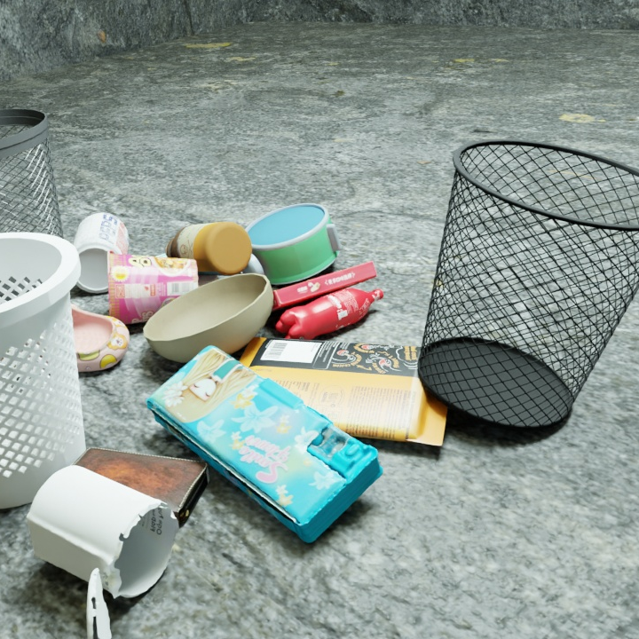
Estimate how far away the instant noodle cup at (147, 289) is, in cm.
101.0
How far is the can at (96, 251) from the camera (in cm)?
115.3
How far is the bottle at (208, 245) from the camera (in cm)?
107.5
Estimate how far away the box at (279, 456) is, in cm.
72.3
